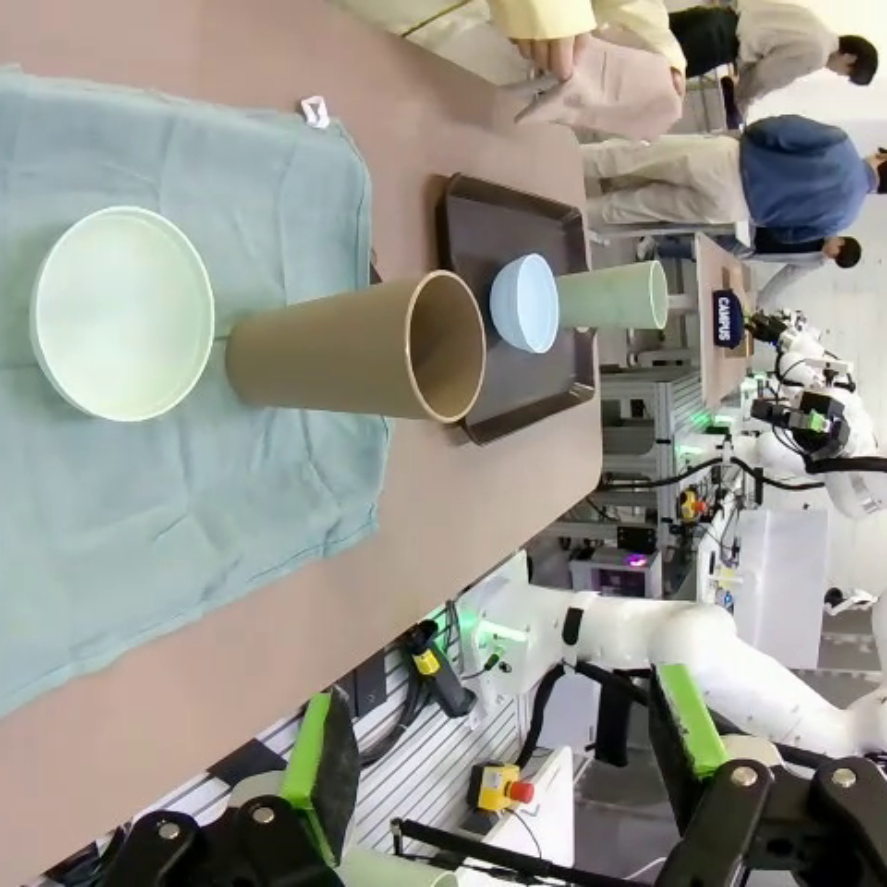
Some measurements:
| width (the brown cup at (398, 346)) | 7.2 cm |
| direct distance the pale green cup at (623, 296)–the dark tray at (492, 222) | 18.9 cm |
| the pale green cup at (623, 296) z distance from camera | 78.8 cm |
